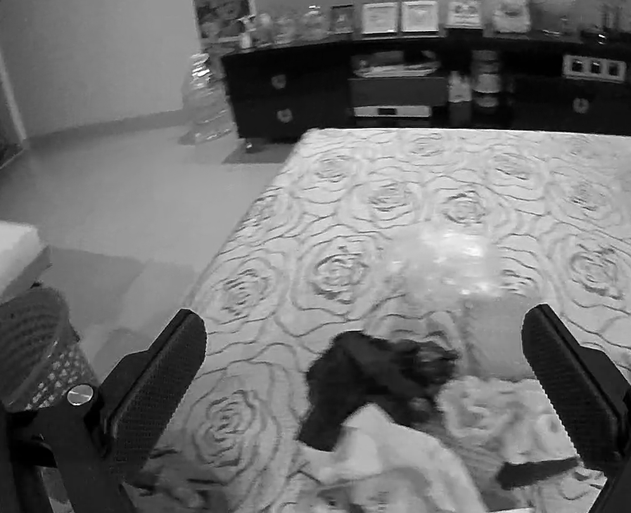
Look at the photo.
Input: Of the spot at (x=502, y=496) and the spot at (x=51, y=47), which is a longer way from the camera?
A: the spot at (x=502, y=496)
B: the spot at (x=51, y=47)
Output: B
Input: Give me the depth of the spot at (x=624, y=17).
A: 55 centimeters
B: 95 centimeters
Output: B
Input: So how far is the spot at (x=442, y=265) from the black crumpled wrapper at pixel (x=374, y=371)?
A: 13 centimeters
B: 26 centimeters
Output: A
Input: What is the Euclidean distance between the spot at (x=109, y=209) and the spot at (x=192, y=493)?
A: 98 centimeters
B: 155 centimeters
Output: B
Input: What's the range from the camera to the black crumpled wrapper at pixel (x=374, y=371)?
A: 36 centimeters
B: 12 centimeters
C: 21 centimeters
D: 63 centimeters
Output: C
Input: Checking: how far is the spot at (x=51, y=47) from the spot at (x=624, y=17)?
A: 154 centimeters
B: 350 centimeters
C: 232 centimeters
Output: B
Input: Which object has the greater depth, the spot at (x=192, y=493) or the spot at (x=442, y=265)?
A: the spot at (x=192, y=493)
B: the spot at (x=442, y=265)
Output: B
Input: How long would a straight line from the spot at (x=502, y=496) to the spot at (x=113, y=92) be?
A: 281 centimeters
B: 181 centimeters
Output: A
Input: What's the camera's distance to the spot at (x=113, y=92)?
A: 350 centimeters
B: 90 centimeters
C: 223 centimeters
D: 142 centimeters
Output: C
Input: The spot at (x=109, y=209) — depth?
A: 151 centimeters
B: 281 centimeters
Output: A
